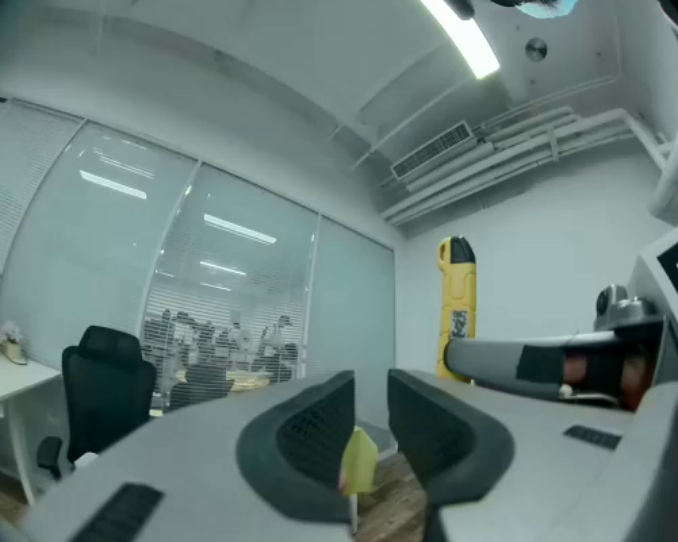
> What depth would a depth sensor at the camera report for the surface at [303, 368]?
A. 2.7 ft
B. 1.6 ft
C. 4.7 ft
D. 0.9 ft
C.
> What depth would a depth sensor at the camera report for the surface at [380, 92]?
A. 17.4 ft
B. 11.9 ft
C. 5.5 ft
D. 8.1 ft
C.
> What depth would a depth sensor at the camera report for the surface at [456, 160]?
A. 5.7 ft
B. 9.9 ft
A.
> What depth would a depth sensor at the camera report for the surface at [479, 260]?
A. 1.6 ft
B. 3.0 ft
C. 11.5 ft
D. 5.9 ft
D.
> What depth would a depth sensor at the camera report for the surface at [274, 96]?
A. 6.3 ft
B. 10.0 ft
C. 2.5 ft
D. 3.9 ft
A.
